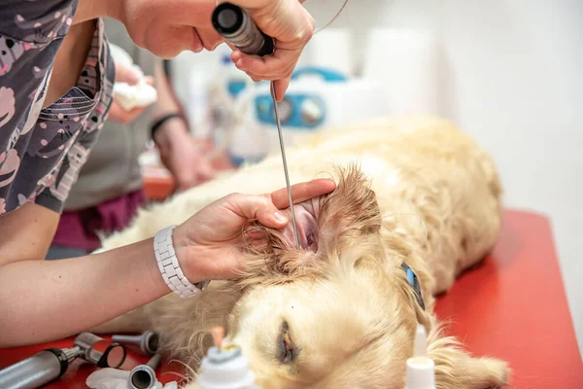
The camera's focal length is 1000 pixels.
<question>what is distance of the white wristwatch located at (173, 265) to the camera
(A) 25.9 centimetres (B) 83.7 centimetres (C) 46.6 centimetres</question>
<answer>B</answer>
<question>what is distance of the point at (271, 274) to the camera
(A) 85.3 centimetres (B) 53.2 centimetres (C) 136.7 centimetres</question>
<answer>A</answer>
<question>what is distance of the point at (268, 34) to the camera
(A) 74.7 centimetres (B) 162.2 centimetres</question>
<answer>A</answer>
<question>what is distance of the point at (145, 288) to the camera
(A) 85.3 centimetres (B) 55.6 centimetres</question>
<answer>A</answer>
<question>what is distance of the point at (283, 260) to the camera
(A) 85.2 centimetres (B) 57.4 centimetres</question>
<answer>A</answer>
